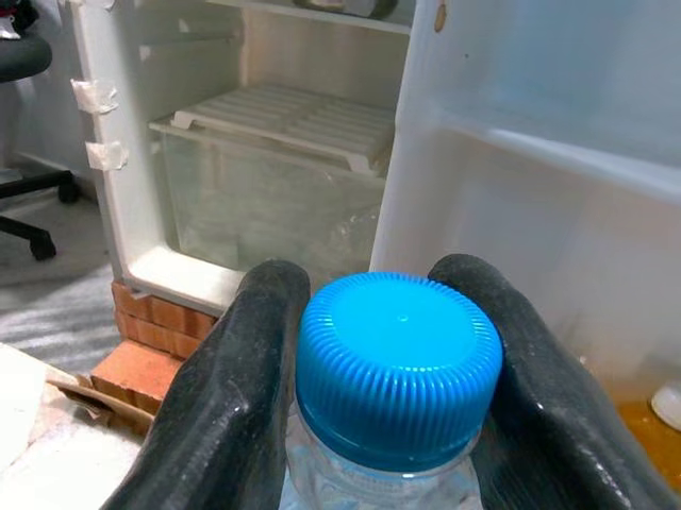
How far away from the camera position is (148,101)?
0.64 m

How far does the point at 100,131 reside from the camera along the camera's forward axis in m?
0.58

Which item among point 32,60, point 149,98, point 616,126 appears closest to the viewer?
point 616,126

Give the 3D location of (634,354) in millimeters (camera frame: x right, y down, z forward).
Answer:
(213, 73, 303)

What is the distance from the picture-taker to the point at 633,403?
307 millimetres

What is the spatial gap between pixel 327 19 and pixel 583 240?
382 millimetres

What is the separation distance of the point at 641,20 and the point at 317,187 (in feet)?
1.38

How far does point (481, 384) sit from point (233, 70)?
2.844 ft

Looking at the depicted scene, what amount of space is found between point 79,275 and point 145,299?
1.422ft

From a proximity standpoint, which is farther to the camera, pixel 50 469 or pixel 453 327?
pixel 50 469

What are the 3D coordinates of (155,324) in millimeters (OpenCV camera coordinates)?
(-335, 133, 789)

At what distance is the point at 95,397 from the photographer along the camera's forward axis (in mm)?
751

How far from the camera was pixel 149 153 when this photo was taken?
669 mm

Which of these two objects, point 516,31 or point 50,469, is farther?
point 50,469

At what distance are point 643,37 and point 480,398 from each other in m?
0.29

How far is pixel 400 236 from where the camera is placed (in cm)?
35.1

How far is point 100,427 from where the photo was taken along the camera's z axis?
764 millimetres

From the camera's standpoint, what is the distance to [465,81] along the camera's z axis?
30.1 centimetres

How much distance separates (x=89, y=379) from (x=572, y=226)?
82.8 cm

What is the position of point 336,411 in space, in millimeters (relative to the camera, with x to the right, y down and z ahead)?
(0, 23, 62)

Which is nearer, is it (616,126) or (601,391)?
(601,391)

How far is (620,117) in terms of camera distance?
0.894 ft

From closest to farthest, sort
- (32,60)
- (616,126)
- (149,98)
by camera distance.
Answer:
(616,126)
(149,98)
(32,60)
